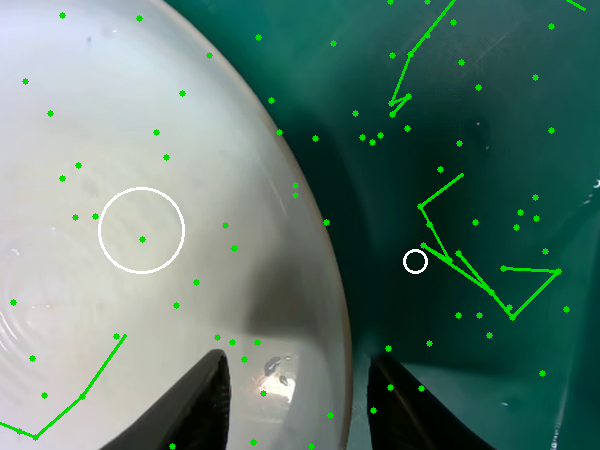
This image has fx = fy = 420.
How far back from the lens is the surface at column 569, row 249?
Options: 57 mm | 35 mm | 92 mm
92 mm

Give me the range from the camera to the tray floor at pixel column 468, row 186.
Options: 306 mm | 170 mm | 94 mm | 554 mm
94 mm

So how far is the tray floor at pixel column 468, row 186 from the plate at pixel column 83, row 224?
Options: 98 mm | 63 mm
98 mm

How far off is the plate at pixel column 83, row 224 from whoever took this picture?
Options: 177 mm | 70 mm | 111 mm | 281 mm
111 mm

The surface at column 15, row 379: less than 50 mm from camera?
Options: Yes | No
No

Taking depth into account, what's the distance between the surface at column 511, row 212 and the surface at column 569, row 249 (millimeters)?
15 mm

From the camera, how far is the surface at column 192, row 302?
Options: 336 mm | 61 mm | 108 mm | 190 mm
108 mm

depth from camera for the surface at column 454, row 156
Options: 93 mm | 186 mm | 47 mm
93 mm

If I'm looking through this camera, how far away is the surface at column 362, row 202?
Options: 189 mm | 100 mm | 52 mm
100 mm

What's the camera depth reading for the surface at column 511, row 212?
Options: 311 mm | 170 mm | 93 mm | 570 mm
93 mm

